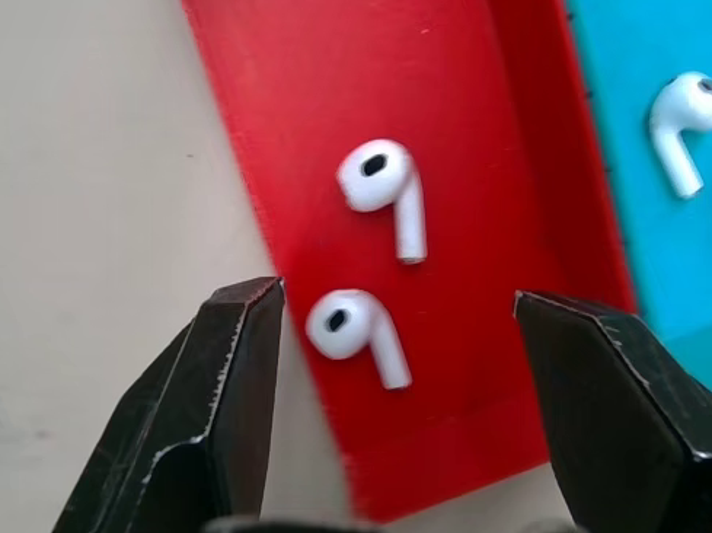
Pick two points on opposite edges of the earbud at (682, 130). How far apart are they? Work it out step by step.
Real size ≈ 2.5 cm
Endpoints: (667, 173), (702, 74)
Size in the image = √((702 − 667)² + (173 − 74)²) = 105 px
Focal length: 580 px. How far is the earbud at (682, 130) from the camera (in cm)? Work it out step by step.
Distance from the camera = focal length × real size / size in the image = 580 × 2.5 / 105 = 13.8 cm
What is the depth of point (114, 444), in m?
0.06
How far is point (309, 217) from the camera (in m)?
0.13
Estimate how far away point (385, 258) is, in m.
0.14
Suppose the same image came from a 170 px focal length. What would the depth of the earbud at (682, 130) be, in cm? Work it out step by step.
Distance from the camera = focal length × real size / size in the image = 170 × 2.5 / 105 = 4.0 cm
